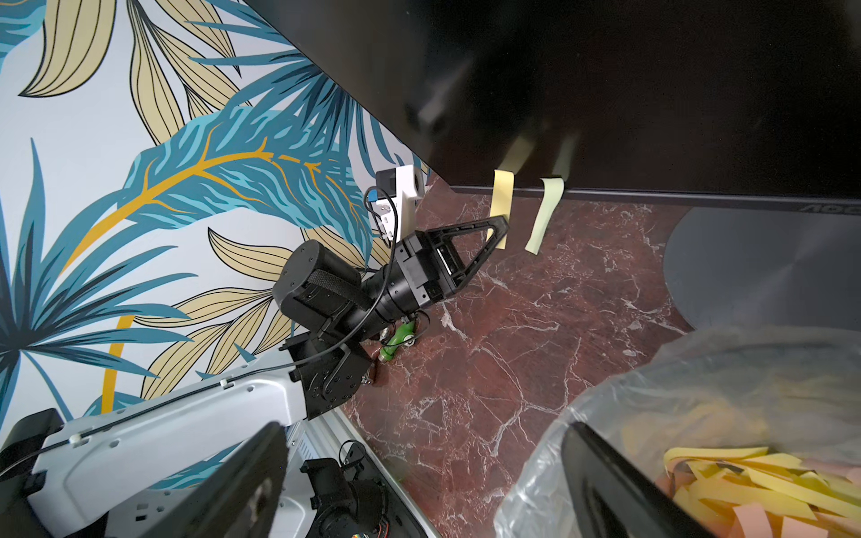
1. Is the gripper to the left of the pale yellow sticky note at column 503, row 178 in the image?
Yes.
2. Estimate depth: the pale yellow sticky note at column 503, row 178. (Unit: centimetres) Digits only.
30.4
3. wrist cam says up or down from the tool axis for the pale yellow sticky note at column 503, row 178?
up
